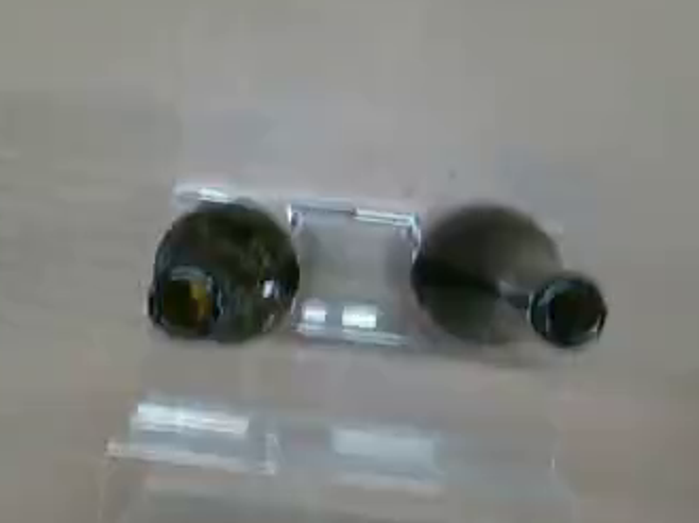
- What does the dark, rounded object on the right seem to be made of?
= Dark glass
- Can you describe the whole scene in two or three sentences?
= Two dark bottles are seen from above, one on the left and one on the right, with their open mouths visible. Clear, shiny pieces that look like plastic sit between and below them. The background is a plain beige-grey surface, and the picture is rather blurry.
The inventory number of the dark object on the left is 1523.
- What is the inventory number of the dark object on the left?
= Its inventory number is 1523.
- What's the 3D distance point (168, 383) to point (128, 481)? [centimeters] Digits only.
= 8.6
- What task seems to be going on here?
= Possibly handling or arranging bottles
